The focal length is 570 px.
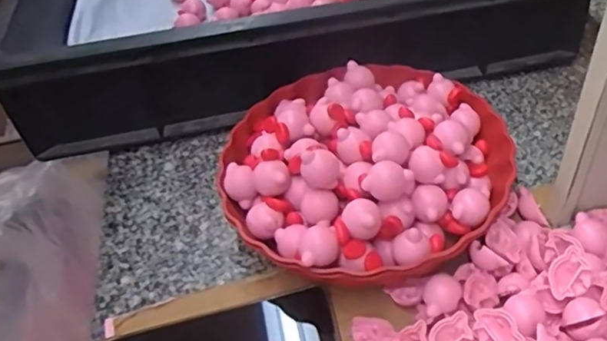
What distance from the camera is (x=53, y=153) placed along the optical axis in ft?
1.92

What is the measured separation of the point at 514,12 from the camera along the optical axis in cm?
53.4

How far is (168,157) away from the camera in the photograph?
0.58m

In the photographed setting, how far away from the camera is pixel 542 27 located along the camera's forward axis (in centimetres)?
55.6

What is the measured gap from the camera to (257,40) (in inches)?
20.33

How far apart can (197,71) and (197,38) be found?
41 mm

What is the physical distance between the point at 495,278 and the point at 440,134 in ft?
0.39

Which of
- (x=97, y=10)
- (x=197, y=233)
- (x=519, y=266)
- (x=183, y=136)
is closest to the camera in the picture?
(x=519, y=266)

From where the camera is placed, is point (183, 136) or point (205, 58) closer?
point (205, 58)

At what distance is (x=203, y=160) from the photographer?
57.3cm

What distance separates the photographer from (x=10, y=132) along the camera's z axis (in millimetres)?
1525

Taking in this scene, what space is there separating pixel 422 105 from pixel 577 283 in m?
0.20

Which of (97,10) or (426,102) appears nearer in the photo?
(426,102)

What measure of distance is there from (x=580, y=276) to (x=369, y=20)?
0.29 metres

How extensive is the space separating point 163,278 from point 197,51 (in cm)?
19.3

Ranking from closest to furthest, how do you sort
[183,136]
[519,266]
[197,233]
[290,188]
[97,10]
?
[519,266], [290,188], [197,233], [183,136], [97,10]

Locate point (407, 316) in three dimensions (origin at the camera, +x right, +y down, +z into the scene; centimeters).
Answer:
(7.8, 10.9, 42.8)

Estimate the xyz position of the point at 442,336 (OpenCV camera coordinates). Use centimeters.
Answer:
(9.6, 11.3, 39.1)

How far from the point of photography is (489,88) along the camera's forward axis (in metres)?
0.60

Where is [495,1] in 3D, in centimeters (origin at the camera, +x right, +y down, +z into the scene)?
(18.4, -16.3, 51.6)

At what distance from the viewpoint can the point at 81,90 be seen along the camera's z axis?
0.53 m

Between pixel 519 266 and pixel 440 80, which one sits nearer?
pixel 519 266

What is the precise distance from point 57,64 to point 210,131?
15.3 centimetres
